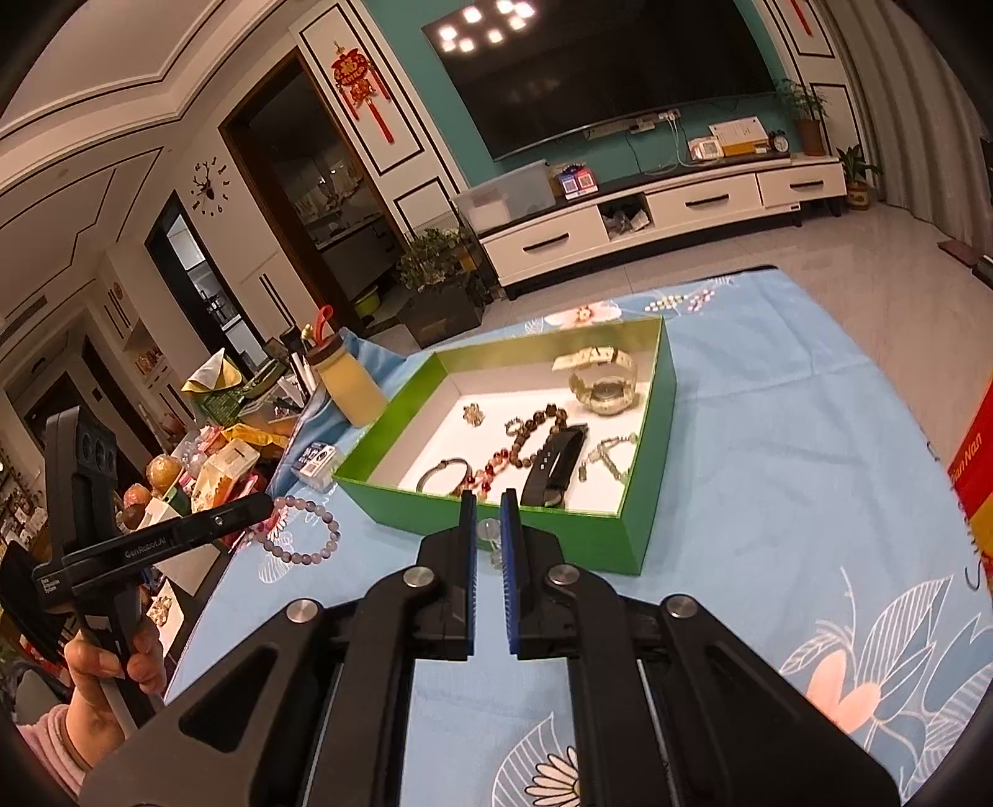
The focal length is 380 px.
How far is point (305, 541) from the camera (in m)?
0.40
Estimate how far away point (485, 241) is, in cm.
176.3
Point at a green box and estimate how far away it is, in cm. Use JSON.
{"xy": [605, 542], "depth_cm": 20.0}
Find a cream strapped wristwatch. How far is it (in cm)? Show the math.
Location: (605, 388)
Endpoints: (581, 350), (628, 407)
Apparent span = sqrt((628 - 581)^2 + (407 - 350)^2) = 74 px
Real span: about 6.8 cm
Depth = focal length * real span / apparent span = 380 * 6.8 / 74 = 34.9 cm
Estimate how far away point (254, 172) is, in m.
2.01
